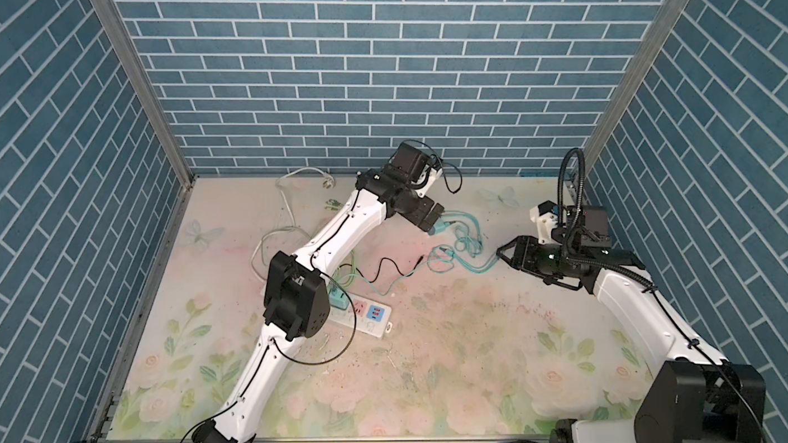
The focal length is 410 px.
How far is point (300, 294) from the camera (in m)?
0.610
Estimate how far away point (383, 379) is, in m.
0.862
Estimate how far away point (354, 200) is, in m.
0.698
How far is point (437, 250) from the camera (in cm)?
107.4
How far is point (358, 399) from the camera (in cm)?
83.8
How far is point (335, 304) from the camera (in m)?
0.914
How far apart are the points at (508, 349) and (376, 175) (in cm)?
50.4
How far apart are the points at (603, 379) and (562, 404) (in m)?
0.115
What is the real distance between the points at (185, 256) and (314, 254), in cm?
59.1
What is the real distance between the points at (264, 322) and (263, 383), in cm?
9.4
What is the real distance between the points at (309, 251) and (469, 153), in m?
0.738
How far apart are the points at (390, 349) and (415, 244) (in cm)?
29.2
